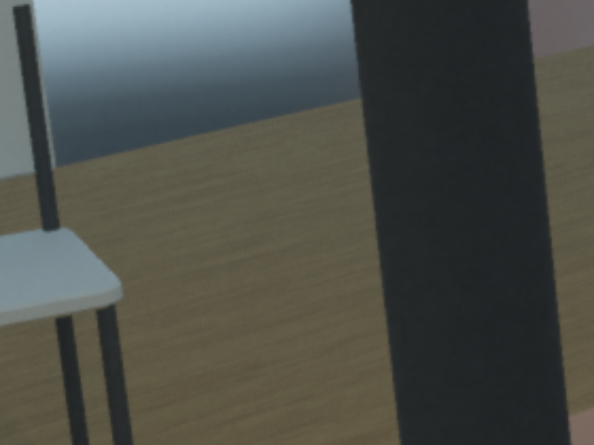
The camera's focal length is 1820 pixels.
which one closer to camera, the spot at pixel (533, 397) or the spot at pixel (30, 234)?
spot at pixel (533, 397)

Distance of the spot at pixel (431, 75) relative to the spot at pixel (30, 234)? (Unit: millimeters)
2493

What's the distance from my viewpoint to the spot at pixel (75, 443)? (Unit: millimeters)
2956

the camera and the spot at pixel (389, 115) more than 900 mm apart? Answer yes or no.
no

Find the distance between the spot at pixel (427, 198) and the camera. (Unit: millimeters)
421

